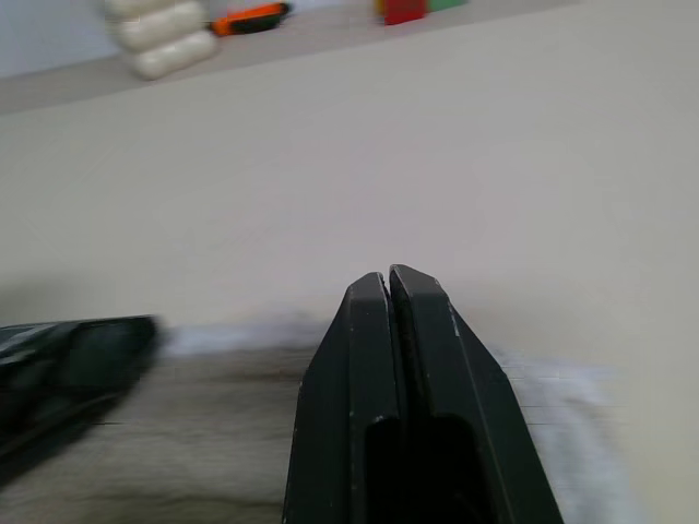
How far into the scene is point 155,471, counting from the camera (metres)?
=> Looks like 0.090 m.
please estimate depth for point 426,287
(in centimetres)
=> The camera is 7.9 cm from point 426,287.
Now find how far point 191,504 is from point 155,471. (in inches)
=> Around 0.5 in, point to point.
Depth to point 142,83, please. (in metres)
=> Its depth is about 0.411 m.
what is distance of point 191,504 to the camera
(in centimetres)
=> Looks like 8.3 cm.
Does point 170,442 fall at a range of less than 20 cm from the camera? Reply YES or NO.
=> YES.
